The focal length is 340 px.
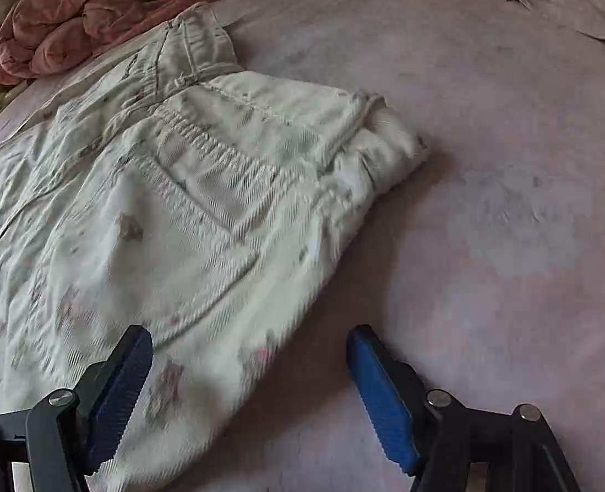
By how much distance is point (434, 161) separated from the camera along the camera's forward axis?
147 mm

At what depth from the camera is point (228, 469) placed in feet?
0.303

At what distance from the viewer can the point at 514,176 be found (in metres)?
0.133

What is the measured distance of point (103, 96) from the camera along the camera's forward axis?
226mm

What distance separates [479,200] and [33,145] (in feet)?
1.365

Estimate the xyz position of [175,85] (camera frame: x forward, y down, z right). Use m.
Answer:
(0.217, -0.118, -0.089)

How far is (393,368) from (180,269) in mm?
91

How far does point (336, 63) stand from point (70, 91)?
0.342 metres

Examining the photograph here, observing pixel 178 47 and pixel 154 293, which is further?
pixel 178 47

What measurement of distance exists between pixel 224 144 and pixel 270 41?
0.177 meters

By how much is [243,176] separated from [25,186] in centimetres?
24.8

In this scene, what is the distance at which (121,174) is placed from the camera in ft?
0.578

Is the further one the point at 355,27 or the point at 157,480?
the point at 355,27

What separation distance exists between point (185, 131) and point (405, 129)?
4.85 inches

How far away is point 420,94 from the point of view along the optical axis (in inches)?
7.12

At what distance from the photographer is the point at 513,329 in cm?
9.8

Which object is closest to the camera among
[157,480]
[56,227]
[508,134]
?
[157,480]

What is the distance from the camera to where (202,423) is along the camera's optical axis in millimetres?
98

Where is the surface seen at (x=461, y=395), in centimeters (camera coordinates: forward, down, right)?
(9.1, 4.6, 5.1)

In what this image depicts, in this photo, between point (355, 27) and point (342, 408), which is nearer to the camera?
point (342, 408)

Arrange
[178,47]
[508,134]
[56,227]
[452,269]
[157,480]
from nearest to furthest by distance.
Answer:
[157,480] < [452,269] < [508,134] < [56,227] < [178,47]

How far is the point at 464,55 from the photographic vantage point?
19.8 cm

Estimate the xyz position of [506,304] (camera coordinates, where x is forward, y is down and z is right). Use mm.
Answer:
(104, 20, 73)
